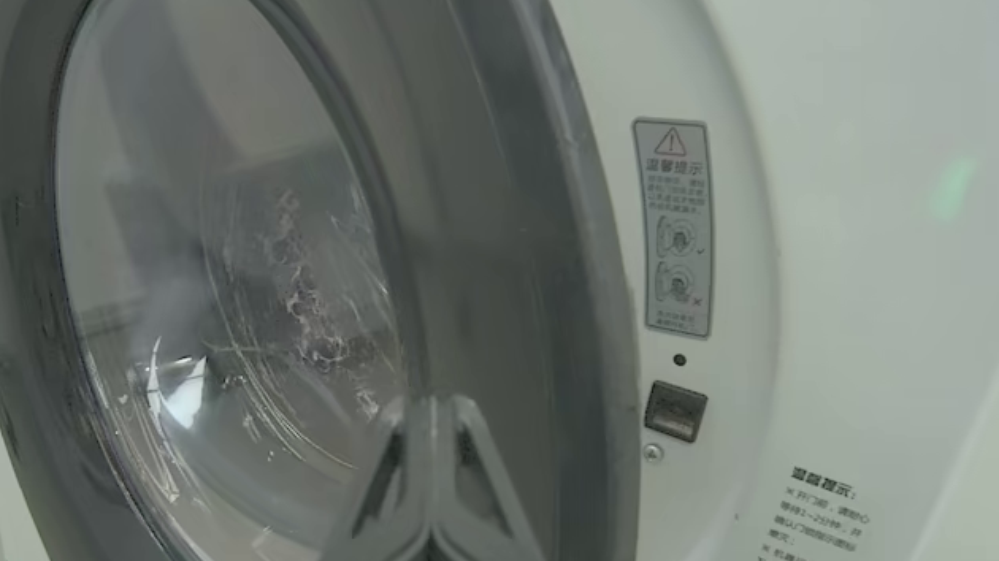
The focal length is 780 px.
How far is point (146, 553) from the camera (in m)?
0.408
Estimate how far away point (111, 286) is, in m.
0.406
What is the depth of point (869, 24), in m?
0.186
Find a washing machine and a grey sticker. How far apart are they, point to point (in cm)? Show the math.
Washing machine: at (547, 97), depth ≈ 16.0 cm
Grey sticker: at (674, 160), depth ≈ 23.5 cm
Difference in the image plane ≈ 5.3 cm
Depth difference = 23.5 − 16.0 = 7.5 cm
Straight-line distance = √(difference in the image plane² + depth difference²) = √(5.3² + 7.5²) = 9.2 cm
